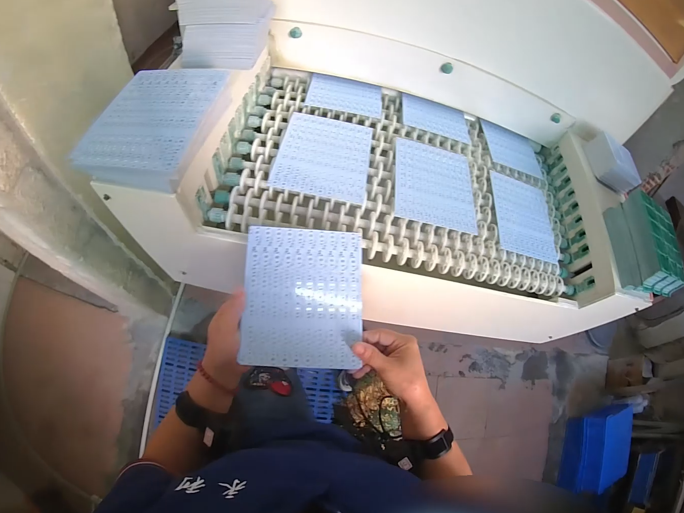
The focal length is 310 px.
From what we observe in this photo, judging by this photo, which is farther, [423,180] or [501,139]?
[501,139]

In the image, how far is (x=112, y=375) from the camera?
100.4cm

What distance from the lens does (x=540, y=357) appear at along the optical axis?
4.613 ft

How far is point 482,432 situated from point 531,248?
118.5 centimetres

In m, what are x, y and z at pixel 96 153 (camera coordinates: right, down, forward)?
(-0.272, -0.117, 0.252)

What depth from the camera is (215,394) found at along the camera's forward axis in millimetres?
338

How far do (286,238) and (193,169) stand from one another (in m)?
0.151

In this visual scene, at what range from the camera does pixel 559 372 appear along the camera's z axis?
140.8 cm

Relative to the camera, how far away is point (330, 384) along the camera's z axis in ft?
3.952

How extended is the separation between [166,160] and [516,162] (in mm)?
655

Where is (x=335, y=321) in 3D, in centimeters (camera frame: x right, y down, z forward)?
(-0.7, 8.0, 37.9)

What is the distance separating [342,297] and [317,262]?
54 millimetres

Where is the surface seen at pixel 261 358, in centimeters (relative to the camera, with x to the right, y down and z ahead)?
(-9.5, 12.1, 34.6)

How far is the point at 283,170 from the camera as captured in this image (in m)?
0.466

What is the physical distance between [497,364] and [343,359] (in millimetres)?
1337

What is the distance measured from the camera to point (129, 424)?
99.2cm

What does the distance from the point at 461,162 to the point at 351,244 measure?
0.304 meters

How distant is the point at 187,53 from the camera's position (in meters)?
0.391

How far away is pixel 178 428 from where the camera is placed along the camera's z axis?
0.310 m
